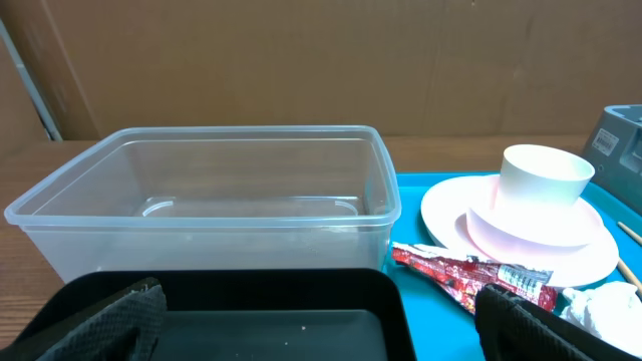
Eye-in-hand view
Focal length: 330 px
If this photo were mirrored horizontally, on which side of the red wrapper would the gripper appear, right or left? right
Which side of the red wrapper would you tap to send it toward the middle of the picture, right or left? right
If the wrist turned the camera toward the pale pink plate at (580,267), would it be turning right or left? right
